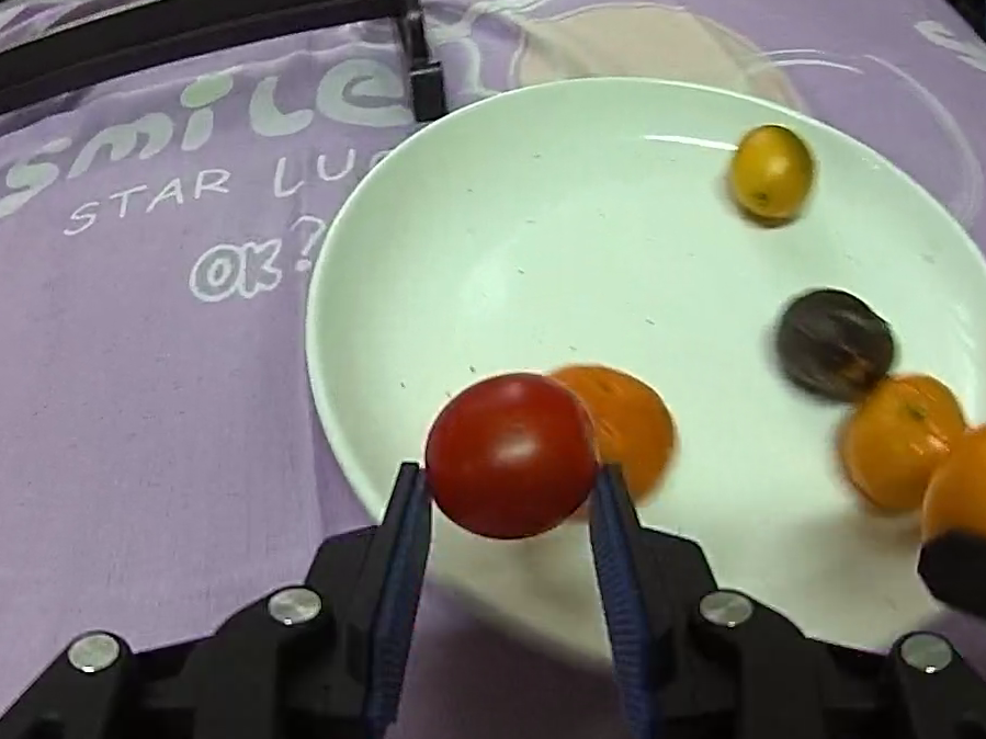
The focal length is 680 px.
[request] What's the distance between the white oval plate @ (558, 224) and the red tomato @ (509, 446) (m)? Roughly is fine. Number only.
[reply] 0.17
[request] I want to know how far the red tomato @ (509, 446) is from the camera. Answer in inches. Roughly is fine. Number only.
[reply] 4
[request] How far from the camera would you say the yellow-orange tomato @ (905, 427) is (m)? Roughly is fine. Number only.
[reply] 0.17
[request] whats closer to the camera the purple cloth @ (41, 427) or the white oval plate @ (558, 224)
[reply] purple cloth
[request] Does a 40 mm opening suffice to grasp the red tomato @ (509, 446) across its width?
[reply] Yes
